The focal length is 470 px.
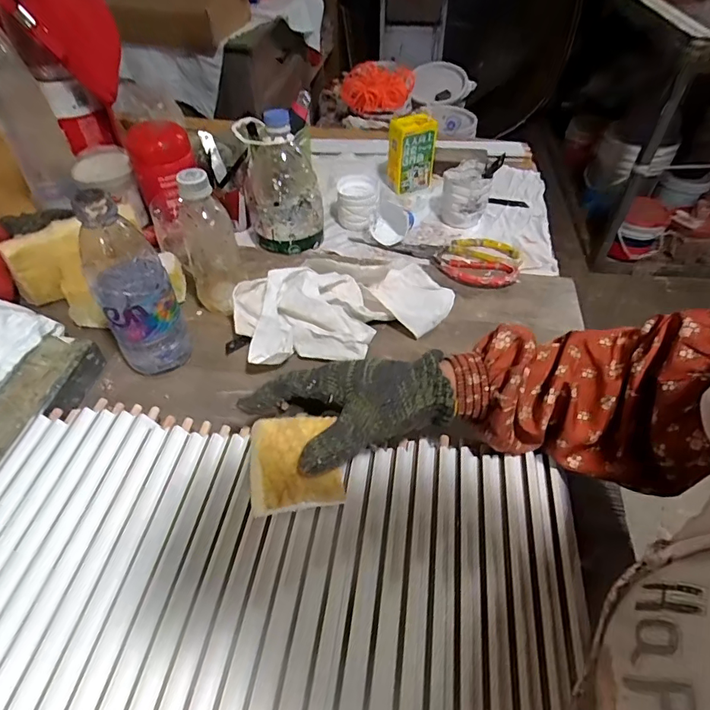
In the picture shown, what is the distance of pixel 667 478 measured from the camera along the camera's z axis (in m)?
0.341

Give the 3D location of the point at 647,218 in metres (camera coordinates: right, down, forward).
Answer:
(1.154, -0.539, 1.832)

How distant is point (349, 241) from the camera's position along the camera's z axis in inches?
26.43

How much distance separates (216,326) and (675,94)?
4.909 ft

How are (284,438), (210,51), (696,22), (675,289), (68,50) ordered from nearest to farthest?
(284,438) < (68,50) < (210,51) < (696,22) < (675,289)

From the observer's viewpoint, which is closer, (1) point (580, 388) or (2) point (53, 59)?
(1) point (580, 388)

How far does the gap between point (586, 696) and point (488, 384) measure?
193 millimetres

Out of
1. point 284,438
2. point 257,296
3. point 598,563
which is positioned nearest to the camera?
point 284,438

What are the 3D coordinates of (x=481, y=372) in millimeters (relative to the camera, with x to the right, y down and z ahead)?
(97, 13, 357)

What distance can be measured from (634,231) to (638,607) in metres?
1.908

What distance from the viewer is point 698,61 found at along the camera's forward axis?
4.073 ft

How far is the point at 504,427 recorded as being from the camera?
0.349 metres

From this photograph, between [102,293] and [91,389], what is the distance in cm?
12.0

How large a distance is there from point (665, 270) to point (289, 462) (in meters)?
1.997

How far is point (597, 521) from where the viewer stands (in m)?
0.402

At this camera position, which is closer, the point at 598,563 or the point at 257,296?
the point at 598,563

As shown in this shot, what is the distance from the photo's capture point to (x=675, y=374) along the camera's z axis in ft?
0.983

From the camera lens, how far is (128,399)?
1.572ft

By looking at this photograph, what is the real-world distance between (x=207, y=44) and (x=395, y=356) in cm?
106.8

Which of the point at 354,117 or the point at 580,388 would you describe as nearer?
the point at 580,388

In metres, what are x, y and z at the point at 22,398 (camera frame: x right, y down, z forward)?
(-0.308, 0.040, 0.431)

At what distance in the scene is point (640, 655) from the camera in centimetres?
21.6

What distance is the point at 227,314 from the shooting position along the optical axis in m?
0.554
